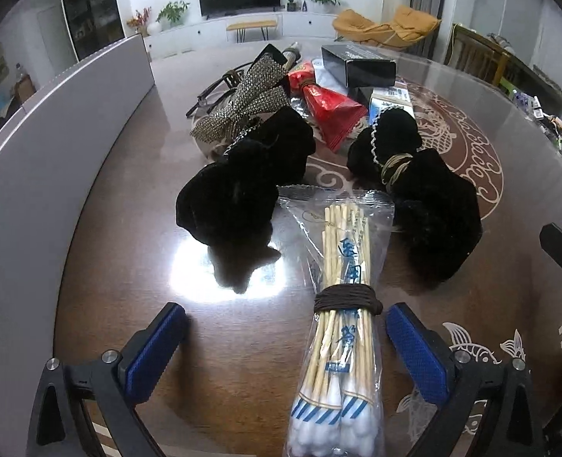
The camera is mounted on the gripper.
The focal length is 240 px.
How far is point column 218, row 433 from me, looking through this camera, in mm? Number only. 86
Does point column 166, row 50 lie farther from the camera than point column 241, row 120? Yes
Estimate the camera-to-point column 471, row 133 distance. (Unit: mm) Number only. 236
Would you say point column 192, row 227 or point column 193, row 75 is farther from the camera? point column 193, row 75
